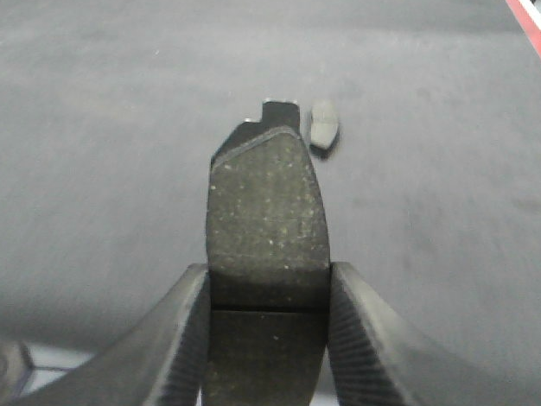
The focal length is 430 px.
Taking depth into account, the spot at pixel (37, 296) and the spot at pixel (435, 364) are 41 cm apart.
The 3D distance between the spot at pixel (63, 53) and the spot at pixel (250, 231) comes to 71 cm.
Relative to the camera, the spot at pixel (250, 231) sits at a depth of 12 cm.
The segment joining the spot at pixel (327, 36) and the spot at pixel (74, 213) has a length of 52 cm.
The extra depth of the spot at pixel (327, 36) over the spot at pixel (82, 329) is 35 cm.
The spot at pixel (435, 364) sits 7 cm from the camera.
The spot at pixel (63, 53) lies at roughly 70 cm from the camera.
